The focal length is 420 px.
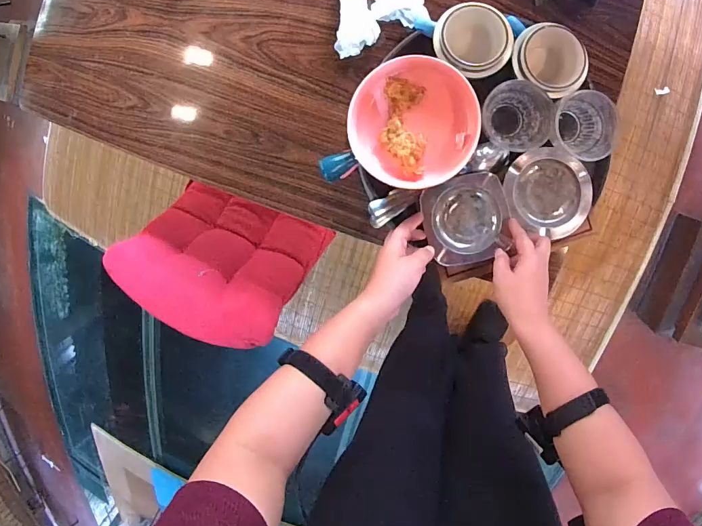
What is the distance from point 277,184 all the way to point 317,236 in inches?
13.45

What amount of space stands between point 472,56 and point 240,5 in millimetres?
360

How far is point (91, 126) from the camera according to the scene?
63.7 cm

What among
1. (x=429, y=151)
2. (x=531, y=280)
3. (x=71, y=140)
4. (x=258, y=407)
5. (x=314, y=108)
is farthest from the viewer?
(x=71, y=140)

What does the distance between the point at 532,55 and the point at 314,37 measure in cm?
30.3

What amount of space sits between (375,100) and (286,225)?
19.56 inches

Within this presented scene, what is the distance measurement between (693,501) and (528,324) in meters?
1.734

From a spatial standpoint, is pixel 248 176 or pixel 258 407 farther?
pixel 248 176

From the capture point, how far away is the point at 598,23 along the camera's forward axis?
0.430 meters

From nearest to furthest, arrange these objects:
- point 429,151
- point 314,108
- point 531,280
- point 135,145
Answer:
point 531,280 → point 429,151 → point 314,108 → point 135,145

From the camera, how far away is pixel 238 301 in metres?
0.764

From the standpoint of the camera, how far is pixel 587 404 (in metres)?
0.334

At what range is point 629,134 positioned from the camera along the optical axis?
787 millimetres

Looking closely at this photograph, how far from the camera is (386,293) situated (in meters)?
0.432

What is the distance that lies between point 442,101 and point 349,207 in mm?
198

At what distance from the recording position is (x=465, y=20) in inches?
17.61

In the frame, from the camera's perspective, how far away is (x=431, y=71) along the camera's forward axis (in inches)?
18.22

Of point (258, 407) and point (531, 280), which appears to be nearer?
point (258, 407)

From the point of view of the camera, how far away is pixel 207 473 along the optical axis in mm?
290

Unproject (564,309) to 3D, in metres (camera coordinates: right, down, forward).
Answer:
(0.530, 0.129, 0.948)

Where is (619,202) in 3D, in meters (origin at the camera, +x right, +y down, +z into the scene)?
(0.639, -0.134, 0.840)

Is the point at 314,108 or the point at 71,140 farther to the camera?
the point at 71,140

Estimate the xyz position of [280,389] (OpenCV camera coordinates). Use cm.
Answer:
(-6.7, 11.5, 36.7)
